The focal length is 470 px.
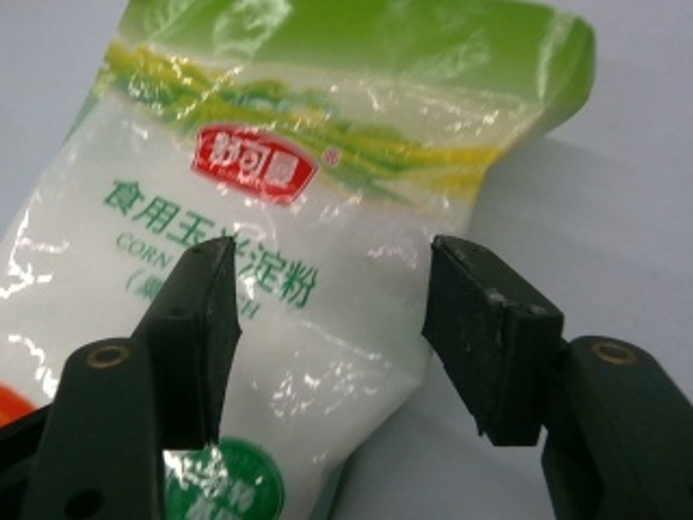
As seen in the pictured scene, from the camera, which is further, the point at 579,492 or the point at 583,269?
the point at 583,269

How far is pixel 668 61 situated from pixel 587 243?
0.068m

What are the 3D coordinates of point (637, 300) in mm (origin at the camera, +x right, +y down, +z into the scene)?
(79, 11, 135)

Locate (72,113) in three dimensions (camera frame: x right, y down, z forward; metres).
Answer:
(-0.116, -0.062, 0.189)

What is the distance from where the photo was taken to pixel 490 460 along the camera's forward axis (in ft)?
0.413

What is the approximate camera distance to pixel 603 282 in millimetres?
138

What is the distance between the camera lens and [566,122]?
0.156m

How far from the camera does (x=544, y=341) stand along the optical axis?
0.073 m

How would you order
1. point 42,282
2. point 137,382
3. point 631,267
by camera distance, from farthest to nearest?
point 631,267, point 42,282, point 137,382

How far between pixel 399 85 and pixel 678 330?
0.325 feet

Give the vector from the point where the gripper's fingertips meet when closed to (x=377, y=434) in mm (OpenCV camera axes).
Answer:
(9, 42, 19)

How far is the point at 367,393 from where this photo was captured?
0.100 meters

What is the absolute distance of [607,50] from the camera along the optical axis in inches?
6.39

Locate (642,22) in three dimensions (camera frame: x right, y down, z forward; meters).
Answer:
(0.098, -0.079, 0.164)

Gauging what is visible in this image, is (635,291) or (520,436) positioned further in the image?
(635,291)

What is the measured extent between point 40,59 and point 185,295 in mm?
202

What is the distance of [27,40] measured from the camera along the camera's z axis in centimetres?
21.2

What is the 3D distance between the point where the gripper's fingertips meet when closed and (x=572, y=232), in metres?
0.075

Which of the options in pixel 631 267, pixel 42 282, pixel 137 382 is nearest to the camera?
pixel 137 382

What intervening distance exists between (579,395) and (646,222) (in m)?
0.097

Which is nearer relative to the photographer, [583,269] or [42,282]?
[42,282]

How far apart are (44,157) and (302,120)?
4.76 inches

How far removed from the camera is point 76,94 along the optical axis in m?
0.193

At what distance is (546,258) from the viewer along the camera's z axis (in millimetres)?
142

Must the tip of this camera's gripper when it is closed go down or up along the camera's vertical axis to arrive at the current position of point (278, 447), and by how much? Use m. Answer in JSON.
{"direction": "down", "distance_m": 0.033}

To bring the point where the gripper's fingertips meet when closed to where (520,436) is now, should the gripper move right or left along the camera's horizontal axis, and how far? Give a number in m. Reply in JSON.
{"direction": "right", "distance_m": 0.028}

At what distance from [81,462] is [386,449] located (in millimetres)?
95
